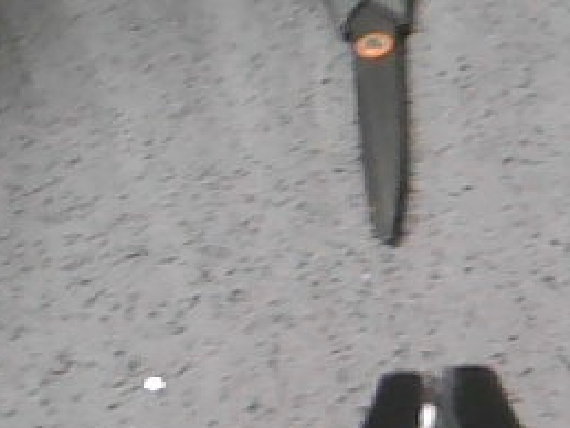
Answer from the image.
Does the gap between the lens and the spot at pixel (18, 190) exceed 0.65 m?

No.

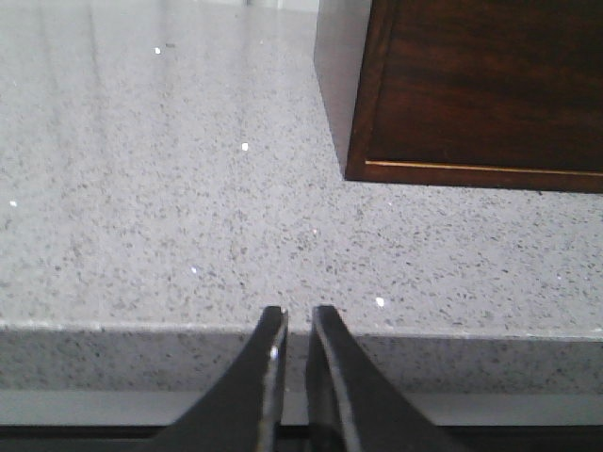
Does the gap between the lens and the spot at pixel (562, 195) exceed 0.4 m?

No.

